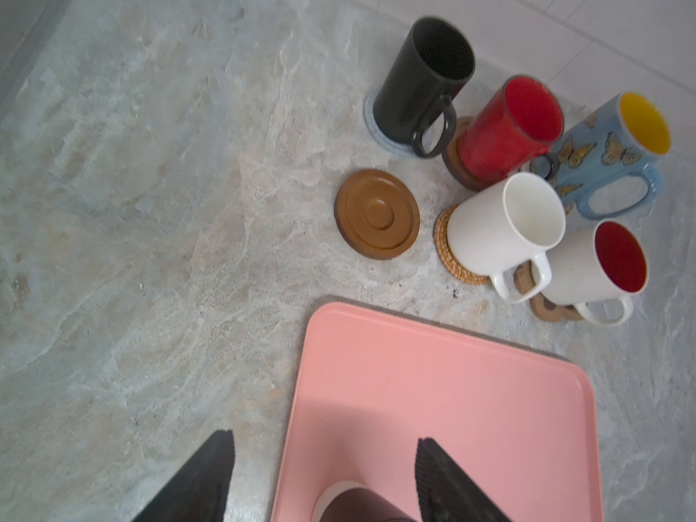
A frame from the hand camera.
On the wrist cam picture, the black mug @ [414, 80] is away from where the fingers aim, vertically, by twelve centimetres up.
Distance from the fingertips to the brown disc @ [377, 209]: thirty-one centimetres.
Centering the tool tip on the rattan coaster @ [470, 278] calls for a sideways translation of nineteen centimetres right.
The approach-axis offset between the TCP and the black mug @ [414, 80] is thirty-two centimetres.
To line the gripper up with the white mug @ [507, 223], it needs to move nineteen centimetres right.
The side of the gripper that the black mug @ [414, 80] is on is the right.
